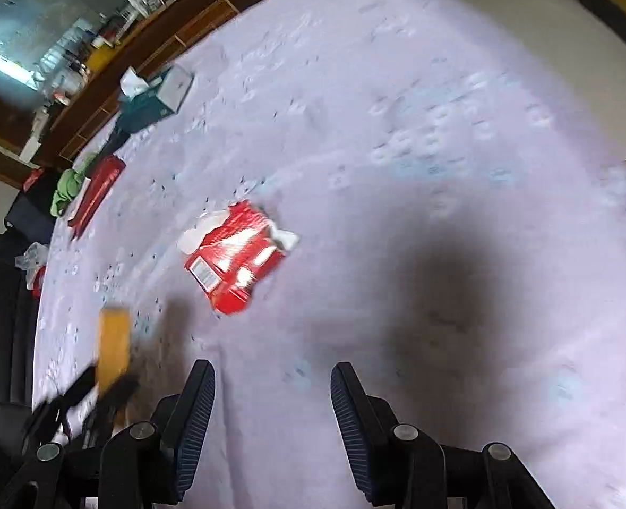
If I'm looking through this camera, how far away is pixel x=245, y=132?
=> Around 35.0 cm.
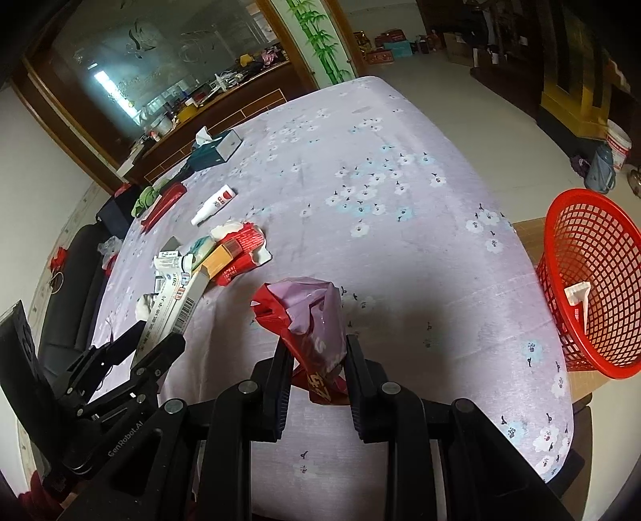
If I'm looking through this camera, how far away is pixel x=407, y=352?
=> Around 18.9 cm.
